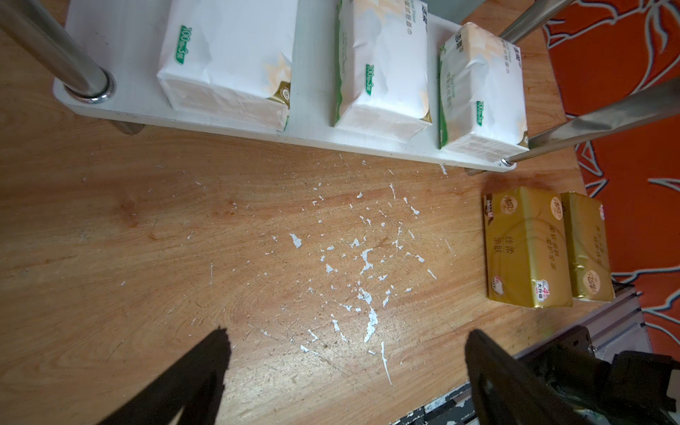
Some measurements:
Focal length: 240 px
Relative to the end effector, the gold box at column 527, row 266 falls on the right.
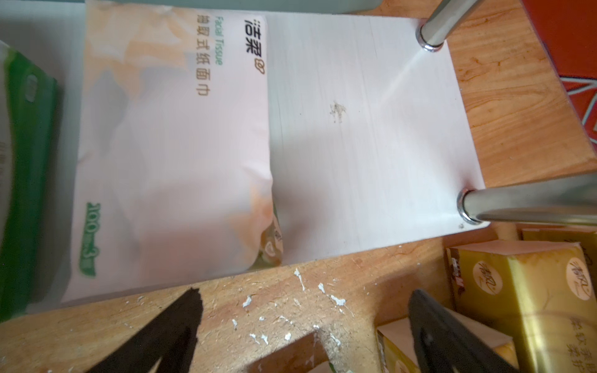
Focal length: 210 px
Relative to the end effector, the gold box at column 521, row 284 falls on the right.
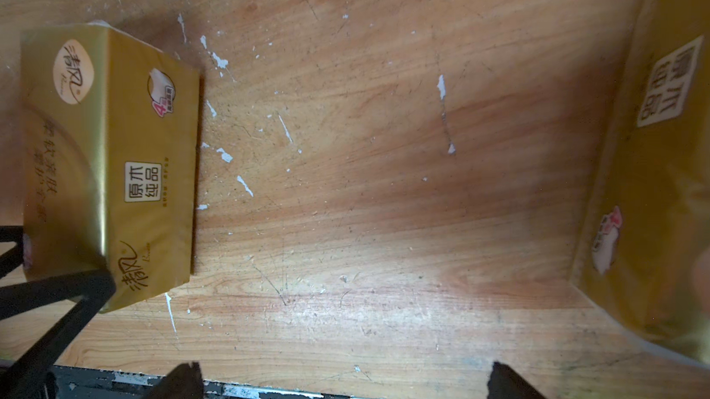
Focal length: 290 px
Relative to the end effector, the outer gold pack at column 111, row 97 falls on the left.
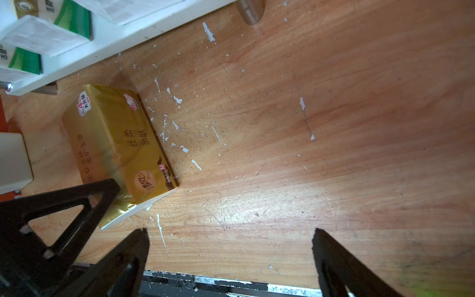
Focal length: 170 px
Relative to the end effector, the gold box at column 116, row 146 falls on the left.
